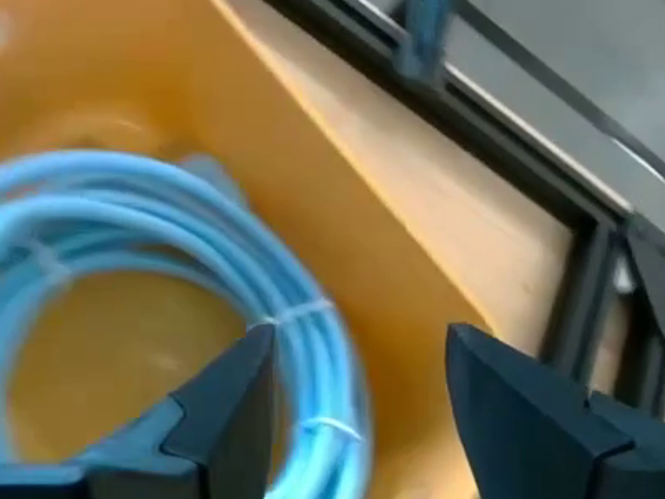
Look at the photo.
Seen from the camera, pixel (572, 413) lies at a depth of 2.7 in.
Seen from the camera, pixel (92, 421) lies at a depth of 7.5 in.
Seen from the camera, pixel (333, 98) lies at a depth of 10.5 in.
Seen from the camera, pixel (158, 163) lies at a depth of 6.9 in.
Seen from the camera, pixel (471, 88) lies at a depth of 10.9 in.
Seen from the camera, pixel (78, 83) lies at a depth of 7.5 in.
